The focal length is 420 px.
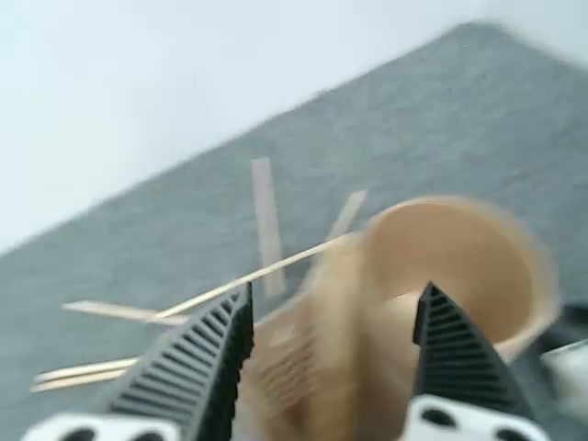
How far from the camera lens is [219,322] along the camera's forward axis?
0.104 meters

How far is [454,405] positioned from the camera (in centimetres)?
7.4

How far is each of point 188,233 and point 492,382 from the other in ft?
1.291

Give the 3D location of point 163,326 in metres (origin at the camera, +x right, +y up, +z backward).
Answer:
(-0.113, -0.099, -0.383)

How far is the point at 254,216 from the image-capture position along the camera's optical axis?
0.458m

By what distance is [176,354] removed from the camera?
3.64 inches

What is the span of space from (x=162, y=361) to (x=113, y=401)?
1.3 centimetres

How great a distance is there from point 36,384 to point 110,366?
6.2 centimetres

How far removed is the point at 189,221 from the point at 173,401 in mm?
385

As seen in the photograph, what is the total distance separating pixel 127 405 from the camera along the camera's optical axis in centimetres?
7.8

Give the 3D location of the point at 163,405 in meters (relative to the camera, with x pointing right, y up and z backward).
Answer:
(-0.023, -0.036, -0.080)

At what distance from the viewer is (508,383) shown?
8.3 centimetres

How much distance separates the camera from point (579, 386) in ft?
0.965

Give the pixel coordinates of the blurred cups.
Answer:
(454, 263)

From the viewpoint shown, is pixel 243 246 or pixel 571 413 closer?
pixel 571 413

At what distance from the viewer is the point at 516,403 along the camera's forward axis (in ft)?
0.254

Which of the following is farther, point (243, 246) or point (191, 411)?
point (243, 246)

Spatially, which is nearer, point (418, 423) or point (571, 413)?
point (418, 423)
